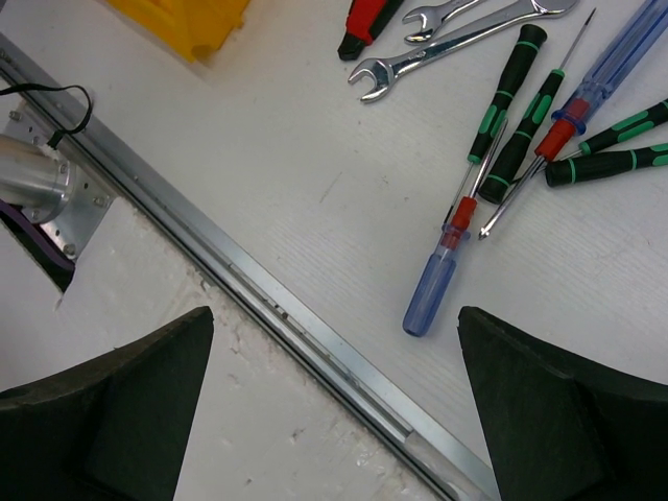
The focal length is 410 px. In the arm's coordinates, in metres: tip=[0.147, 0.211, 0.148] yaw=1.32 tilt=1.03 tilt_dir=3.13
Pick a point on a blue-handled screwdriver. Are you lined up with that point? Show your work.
Blue-handled screwdriver: pixel (433, 293)
Going straight down, the gripper lands at: (412, 314)
Offset right in the image ≈ 0.015 m
Offset up in the image ≈ 0.014 m
Image right, in the arm's axes = (cos(yaw), sin(yaw)) = (cos(1.32), sin(1.32)) = (0.248, 0.969)
Image up, in the arm's axes = (-sin(yaw), cos(yaw)) = (-0.969, 0.248)
Move = offset right · image right + offset up · image up = 0.015 · (0.248, 0.969) + 0.014 · (-0.969, 0.248) = (-0.010, 0.018) m
Goal = tip + move = (0.147, 0.211) + (-0.010, 0.018) = (0.137, 0.229) m
Length of the move = √((-0.010)² + 0.018²) = 0.021 m
Lined up (within 0.02 m)? 0.021 ≥ 0.02, so no
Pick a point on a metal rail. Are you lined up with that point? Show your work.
Metal rail: pixel (262, 297)
Going straight down, the gripper lands at: (412, 314)
Offset right in the image ≈ -0.128 m
Offset up in the image ≈ 0.015 m
Image right, in the arm's axes = (cos(yaw), sin(yaw)) = (cos(1.32), sin(1.32)) = (0.248, 0.969)
Image up, in the arm's axes = (-sin(yaw), cos(yaw)) = (-0.969, 0.248)
Move = offset right · image right + offset up · image up = -0.128 · (0.248, 0.969) + 0.015 · (-0.969, 0.248) = (-0.046, -0.120) m
Goal = tip + move = (0.147, 0.211) + (-0.046, -0.120) = (0.101, 0.091) m
Length of the move = √((-0.046)² + (-0.120)²) = 0.129 m
Lined up (within 0.02 m)? 0.129 ≥ 0.02, so no
